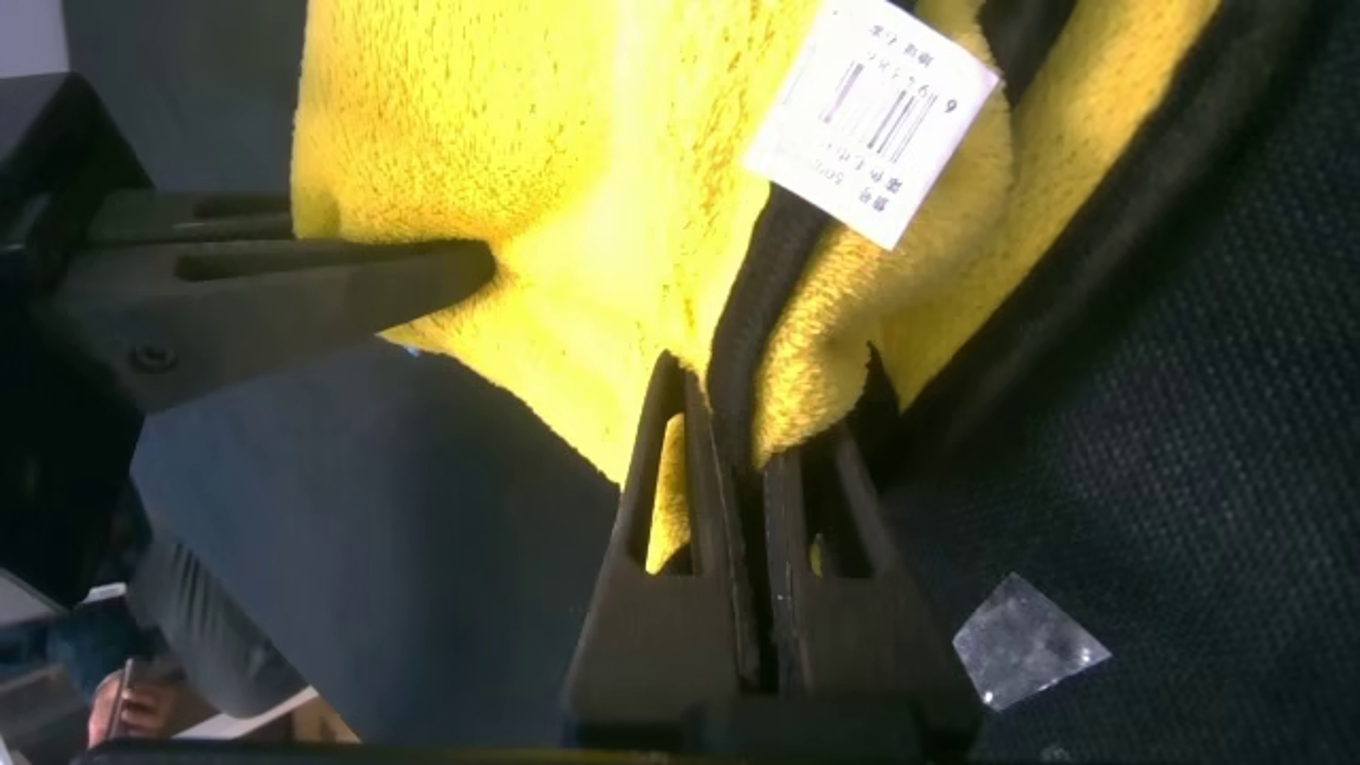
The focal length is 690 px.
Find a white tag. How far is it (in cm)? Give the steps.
Pixel: (885, 92)
Edges: (793, 71), (946, 159)
Apparent size = √((946 - 793)² + (159 - 71)²) = 177 px
True size ≈ 2.0 cm
Distance from the camera = focal length × true size / apparent size = 690 × 2.0 / 177 = 7.8 cm
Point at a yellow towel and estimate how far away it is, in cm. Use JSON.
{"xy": [536, 126], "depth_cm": 12.1}
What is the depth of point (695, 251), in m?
0.096
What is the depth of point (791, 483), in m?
0.085
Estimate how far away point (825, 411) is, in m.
0.088
